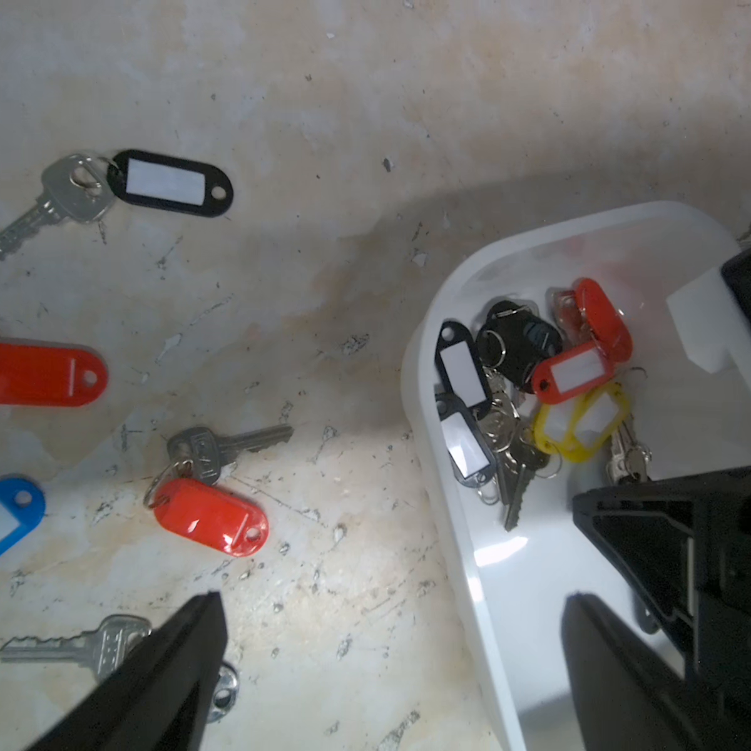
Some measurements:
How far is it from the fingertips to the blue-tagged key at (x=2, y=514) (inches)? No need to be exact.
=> about 7 inches
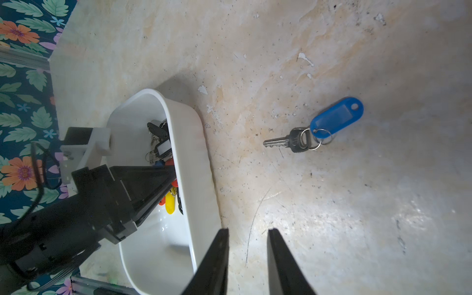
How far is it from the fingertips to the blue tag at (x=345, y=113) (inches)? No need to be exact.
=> about 5 inches
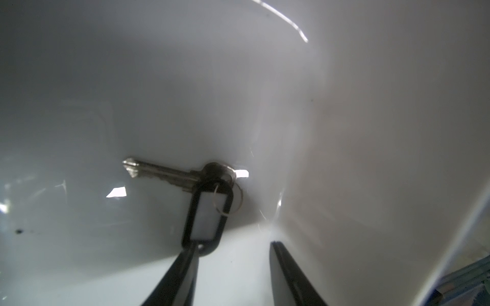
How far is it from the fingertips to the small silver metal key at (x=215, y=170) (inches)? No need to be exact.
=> about 2 inches
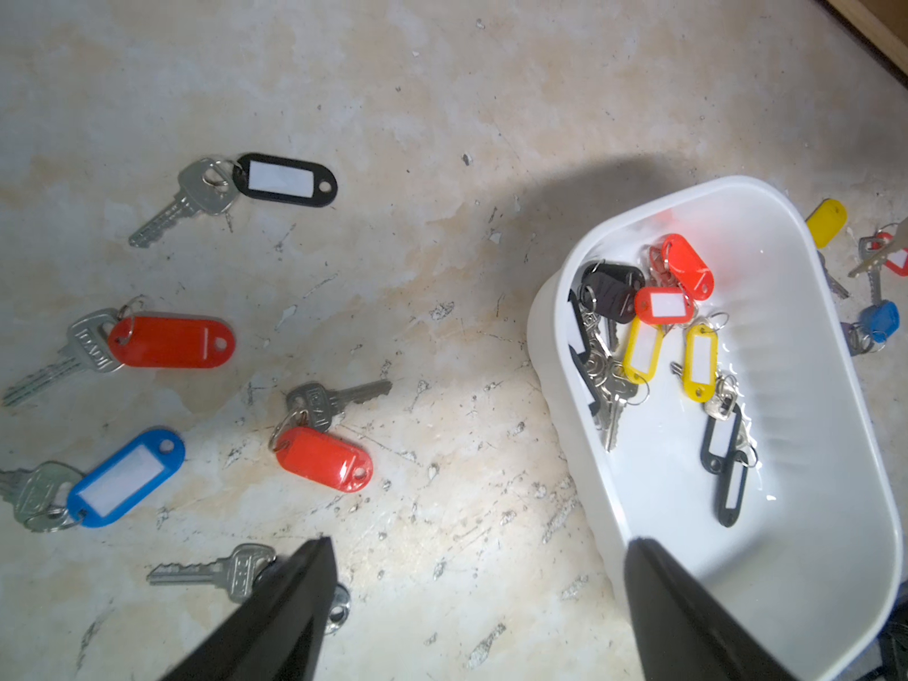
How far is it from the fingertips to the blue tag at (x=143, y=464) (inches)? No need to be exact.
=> about 7 inches
